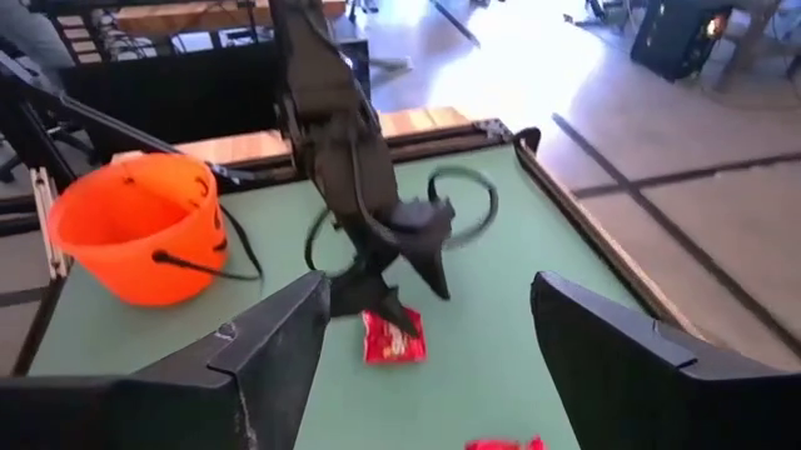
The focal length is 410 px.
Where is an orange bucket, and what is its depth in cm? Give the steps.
Position in the image: (134, 220)
Edges: (123, 160), (151, 305)
Apparent size = √((151 - 123)² + (305 - 160)²) = 148 px
Physical size ≈ 19.6 cm
Distance = focal length × physical size / apparent size = 410 × 19.6 / 148 = 54.3 cm
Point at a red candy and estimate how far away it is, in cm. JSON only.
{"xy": [393, 348], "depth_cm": 47.0}
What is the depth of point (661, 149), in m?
2.49
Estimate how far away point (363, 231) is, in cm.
38.0
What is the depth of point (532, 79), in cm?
320.0
